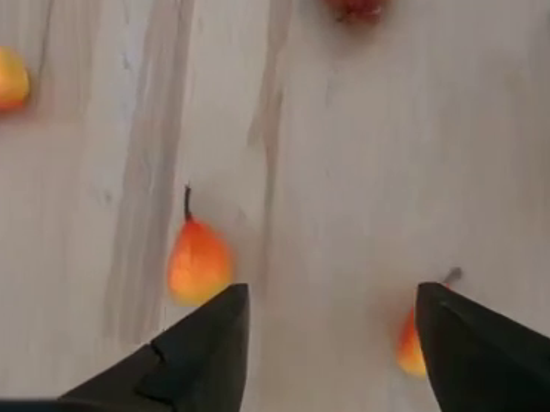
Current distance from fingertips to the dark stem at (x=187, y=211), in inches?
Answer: 5.0
